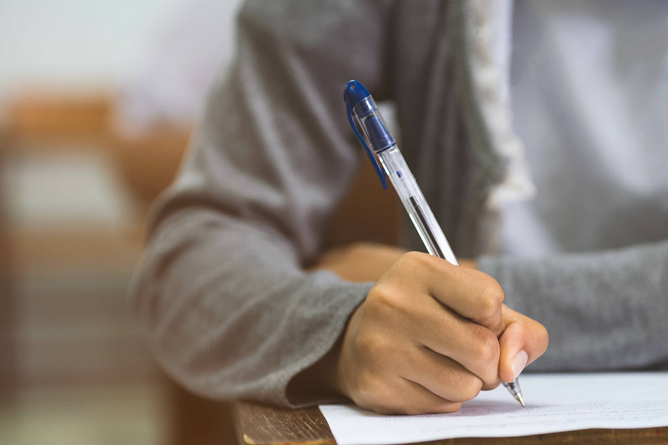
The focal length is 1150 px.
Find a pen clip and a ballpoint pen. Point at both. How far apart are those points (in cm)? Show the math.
Pen clip: at (362, 141), depth ~ 44.5 cm
Ballpoint pen: at (399, 176), depth ~ 44.6 cm
Difference across the image ~ 2.0 cm
Depth difference = 44.6 - 44.5 = 0.1 cm
Distance = sqrt(difference across the image**2 + depth difference**2) = sqrt(2.0**2 + 0.1**2) = 2.0 cm
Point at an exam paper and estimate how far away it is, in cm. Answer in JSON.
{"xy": [587, 408], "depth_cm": 42.0}
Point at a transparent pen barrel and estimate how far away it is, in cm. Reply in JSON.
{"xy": [414, 204], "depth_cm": 44.4}
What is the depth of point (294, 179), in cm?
64.1
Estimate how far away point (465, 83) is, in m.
0.63
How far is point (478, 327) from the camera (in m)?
0.41
